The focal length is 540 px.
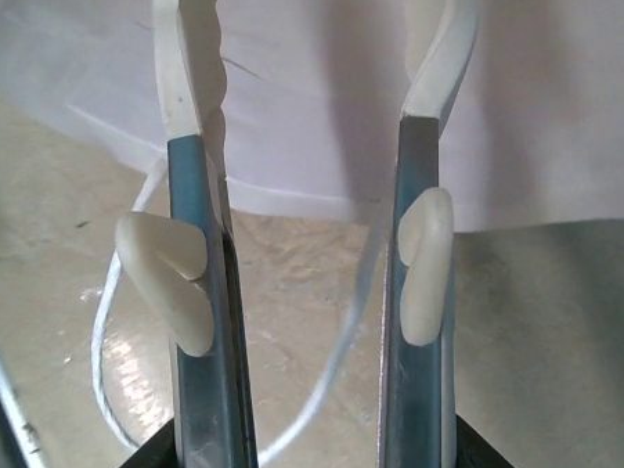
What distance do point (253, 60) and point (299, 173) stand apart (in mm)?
59

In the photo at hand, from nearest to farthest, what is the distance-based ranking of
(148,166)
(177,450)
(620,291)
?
(177,450), (620,291), (148,166)

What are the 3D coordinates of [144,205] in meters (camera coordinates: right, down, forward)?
(-0.077, -0.013, 0.249)

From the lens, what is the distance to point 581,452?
0.219 metres

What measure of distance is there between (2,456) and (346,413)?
15.6 cm

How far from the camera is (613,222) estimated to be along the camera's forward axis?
23.4cm

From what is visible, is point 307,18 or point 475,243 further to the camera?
point 307,18

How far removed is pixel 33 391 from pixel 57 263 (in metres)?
0.058

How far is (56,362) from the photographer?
239 millimetres

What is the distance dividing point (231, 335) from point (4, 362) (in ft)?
0.671

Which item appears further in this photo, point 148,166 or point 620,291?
point 148,166

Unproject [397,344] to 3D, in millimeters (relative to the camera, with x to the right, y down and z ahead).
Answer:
(13, 16, 80)

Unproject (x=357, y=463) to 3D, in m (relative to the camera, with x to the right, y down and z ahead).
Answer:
(0.019, 0.096, 0.223)

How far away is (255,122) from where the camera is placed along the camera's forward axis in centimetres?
25.1

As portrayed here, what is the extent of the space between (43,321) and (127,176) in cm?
7.6

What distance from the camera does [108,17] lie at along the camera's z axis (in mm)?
266

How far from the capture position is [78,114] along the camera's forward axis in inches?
10.19

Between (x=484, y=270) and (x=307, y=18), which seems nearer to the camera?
(x=484, y=270)

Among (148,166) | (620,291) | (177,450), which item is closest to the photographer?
(177,450)

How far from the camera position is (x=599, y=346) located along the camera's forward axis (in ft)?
0.740

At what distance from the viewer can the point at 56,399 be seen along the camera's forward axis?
236 millimetres

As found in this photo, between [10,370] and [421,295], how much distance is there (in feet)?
0.748

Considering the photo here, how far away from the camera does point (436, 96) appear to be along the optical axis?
0.313ft
